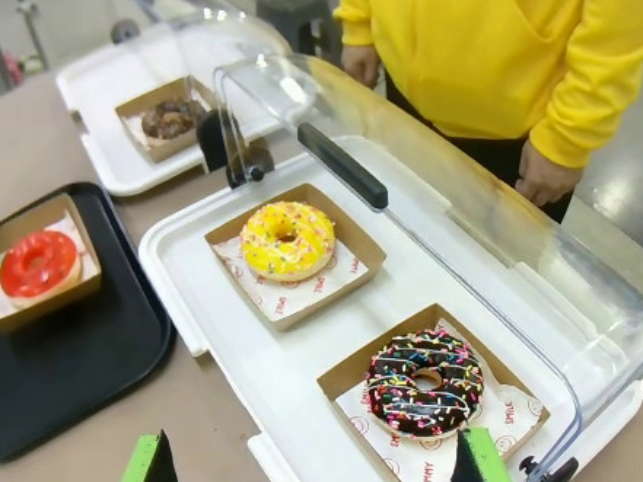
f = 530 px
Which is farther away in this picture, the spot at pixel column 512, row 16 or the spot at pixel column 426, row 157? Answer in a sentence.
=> Given the spot at pixel column 512, row 16 and the spot at pixel column 426, row 157, the farther one from the lens is the spot at pixel column 512, row 16.
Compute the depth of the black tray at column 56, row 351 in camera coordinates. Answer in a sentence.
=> Looking through the camera, the black tray at column 56, row 351 is about 0.490 meters away.
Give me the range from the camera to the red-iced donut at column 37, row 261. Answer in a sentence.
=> The distance from the camera to the red-iced donut at column 37, row 261 is 0.503 meters.
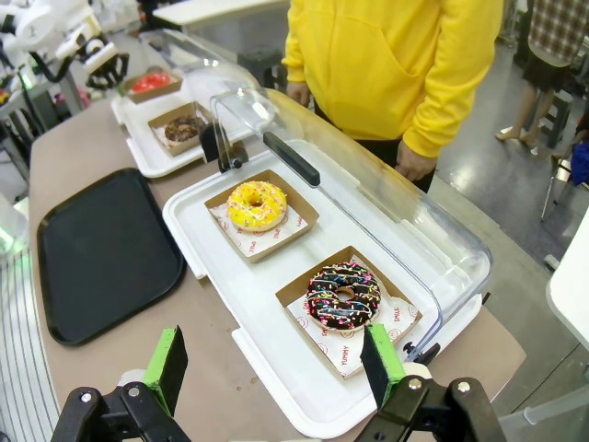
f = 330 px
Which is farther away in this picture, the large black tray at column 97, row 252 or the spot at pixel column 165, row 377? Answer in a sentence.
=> Given the large black tray at column 97, row 252 and the spot at pixel column 165, row 377, the farther one from the lens is the large black tray at column 97, row 252.
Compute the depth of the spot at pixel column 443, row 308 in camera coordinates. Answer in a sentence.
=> Looking through the camera, the spot at pixel column 443, row 308 is about 0.263 meters away.
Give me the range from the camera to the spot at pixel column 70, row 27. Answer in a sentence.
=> The distance from the camera to the spot at pixel column 70, row 27 is 0.490 meters.
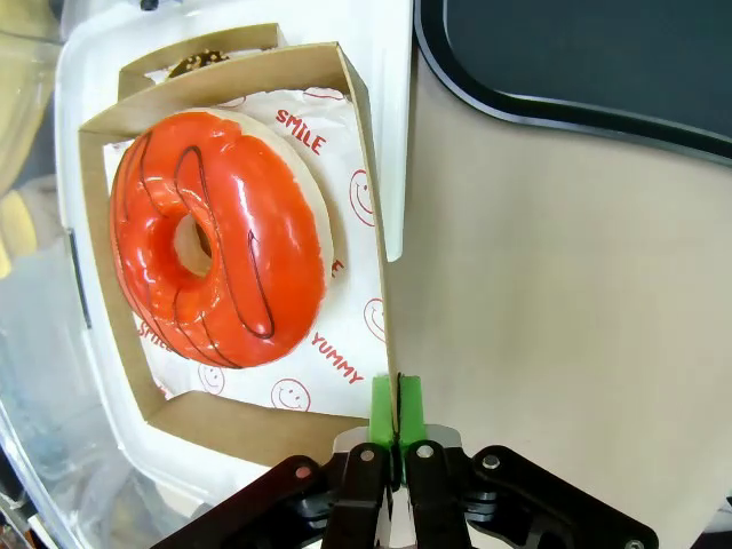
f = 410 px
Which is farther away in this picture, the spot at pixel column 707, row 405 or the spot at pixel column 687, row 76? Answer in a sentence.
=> Given the spot at pixel column 707, row 405 and the spot at pixel column 687, row 76, the farther one from the lens is the spot at pixel column 707, row 405.
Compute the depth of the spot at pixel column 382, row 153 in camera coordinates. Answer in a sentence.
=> Looking through the camera, the spot at pixel column 382, row 153 is about 0.200 meters away.
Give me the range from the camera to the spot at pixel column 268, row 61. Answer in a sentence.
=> The distance from the camera to the spot at pixel column 268, row 61 is 0.113 meters.
